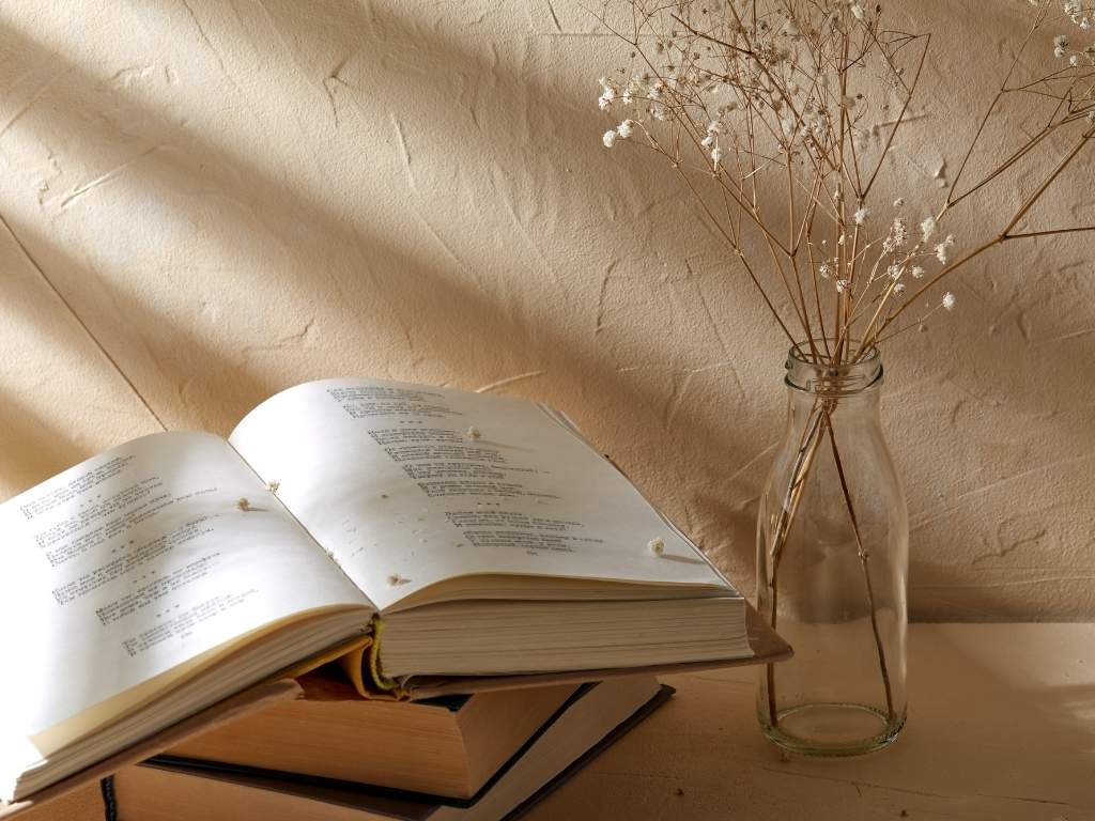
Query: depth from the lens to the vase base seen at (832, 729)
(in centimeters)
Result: roughly 94.5 cm
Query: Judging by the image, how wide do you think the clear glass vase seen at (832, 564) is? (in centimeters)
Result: roughly 7.4 cm
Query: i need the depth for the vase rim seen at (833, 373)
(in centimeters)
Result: roughly 88.3 cm
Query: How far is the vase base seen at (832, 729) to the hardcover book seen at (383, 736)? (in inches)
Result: roughly 9.3 in
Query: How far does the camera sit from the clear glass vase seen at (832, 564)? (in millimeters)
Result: roughly 931 mm
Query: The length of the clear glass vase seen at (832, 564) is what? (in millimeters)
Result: roughly 189 mm
